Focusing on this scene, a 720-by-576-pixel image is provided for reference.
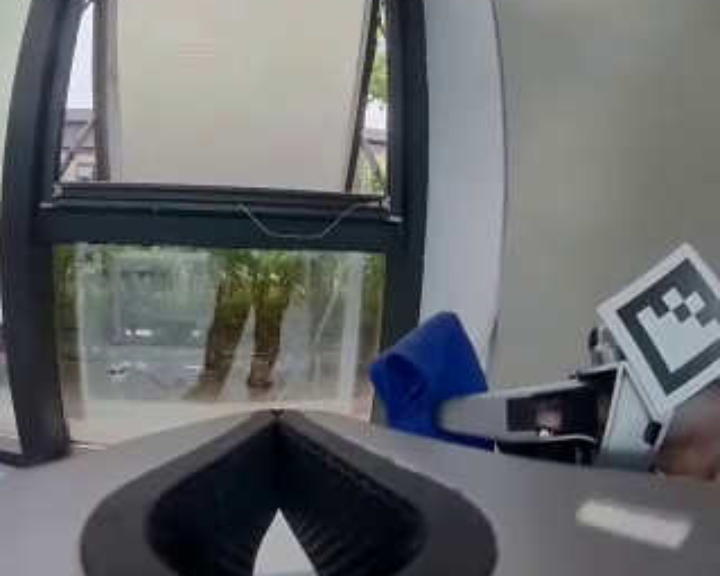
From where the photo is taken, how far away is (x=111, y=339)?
2.574 ft

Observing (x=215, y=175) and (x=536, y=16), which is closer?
(x=536, y=16)

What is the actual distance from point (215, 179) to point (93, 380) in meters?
0.700

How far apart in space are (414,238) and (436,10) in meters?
0.581

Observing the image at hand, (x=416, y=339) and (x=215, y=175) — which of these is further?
(x=215, y=175)

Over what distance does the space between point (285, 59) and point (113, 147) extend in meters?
0.581

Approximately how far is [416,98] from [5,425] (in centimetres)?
145.6

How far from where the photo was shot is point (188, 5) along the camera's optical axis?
2.205 ft

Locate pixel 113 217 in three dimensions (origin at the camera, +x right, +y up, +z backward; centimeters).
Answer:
(-51.9, 14.4, -59.4)

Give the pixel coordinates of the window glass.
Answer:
(222, 319)

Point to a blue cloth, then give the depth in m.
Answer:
(427, 373), 0.232 m

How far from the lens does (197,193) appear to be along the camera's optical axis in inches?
25.47

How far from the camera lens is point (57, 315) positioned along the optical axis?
646mm

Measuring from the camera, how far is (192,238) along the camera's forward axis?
2.198 feet

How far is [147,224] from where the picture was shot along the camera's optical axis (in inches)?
24.64

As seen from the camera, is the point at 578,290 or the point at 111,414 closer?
the point at 578,290

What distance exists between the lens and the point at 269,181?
3.175 ft

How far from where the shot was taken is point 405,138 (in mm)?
803

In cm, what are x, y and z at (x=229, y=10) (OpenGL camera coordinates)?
(-33.1, 77.6, -71.8)
